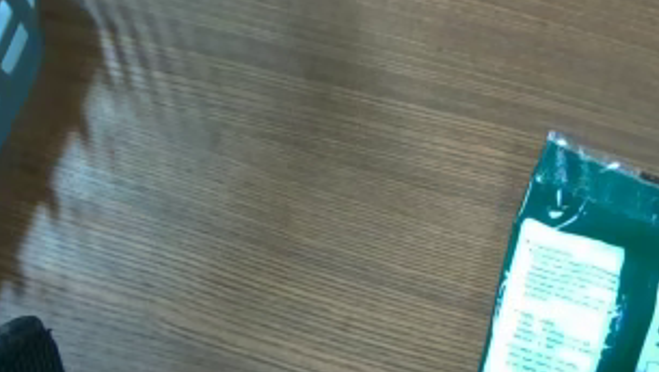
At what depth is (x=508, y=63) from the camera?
0.364 m

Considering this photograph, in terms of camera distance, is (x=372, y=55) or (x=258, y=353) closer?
(x=258, y=353)

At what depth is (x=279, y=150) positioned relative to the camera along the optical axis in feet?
1.161

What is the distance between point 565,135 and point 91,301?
0.794ft

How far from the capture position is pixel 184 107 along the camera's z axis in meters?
0.358

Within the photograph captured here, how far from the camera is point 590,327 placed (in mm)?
323

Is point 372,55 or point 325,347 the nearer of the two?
point 325,347

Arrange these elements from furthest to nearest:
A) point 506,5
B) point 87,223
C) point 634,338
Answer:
1. point 506,5
2. point 87,223
3. point 634,338

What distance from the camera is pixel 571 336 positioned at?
323mm

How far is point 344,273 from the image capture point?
0.343 metres

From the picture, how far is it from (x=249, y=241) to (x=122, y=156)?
7.4cm

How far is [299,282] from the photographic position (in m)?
0.342

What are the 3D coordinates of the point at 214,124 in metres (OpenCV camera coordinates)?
(-0.055, -0.031, 0.356)

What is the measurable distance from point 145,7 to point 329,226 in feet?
0.481

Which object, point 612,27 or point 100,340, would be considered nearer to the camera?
point 100,340

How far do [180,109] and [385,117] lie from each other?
0.102 meters

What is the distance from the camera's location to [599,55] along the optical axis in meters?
0.365

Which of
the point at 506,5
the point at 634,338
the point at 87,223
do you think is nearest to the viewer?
the point at 634,338

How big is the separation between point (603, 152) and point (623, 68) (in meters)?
0.051

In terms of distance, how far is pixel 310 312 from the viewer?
0.340 metres

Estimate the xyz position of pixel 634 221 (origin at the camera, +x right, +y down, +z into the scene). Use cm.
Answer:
(15.2, 1.8, 33.7)

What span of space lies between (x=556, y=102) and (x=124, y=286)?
9.09 inches

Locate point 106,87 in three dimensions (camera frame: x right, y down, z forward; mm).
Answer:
(-108, -49, 359)
